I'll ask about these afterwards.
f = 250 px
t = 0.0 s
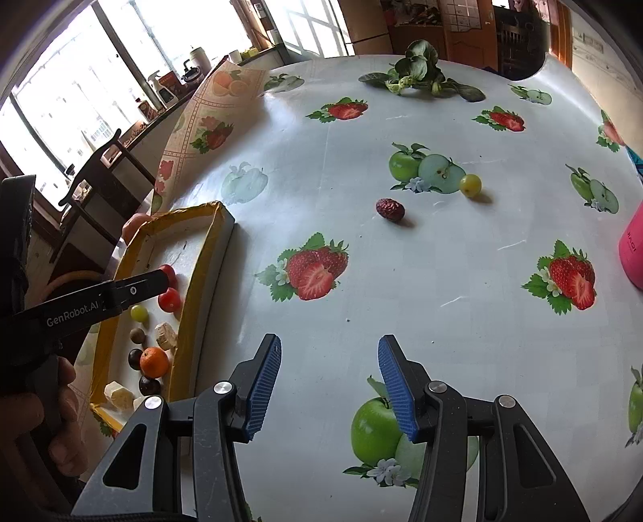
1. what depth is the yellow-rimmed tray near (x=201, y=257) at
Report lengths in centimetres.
23.0
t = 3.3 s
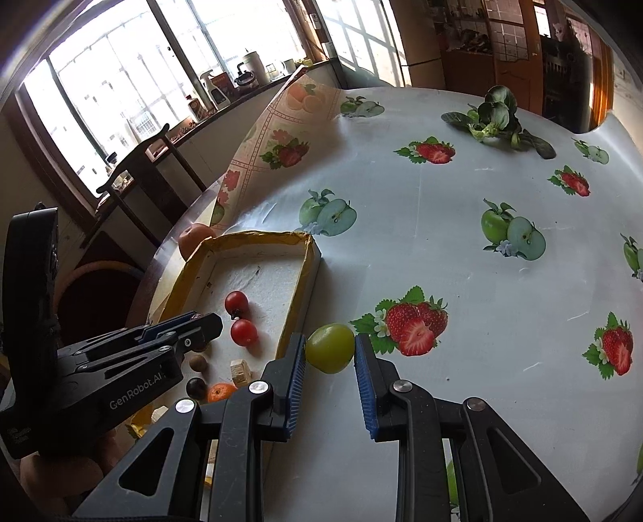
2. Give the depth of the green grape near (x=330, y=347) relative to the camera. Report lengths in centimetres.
11.8
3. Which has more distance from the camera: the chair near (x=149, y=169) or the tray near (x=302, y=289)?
chair
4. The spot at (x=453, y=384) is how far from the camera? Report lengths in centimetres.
17.9
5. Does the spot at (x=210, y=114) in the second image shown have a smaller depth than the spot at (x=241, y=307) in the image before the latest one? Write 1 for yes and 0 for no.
0
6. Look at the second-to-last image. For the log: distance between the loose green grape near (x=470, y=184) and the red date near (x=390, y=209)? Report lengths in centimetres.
9.1
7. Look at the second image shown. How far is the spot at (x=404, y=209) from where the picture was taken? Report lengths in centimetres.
29.7
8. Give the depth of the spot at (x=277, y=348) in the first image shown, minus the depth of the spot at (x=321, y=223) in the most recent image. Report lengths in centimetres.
-22.4
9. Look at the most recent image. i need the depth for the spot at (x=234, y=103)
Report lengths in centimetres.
101.8
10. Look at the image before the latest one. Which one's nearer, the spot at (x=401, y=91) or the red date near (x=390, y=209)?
red date near (x=390, y=209)
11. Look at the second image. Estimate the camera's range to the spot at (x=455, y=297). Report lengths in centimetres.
22.5
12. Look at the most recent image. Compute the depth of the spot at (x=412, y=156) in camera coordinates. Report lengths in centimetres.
32.3
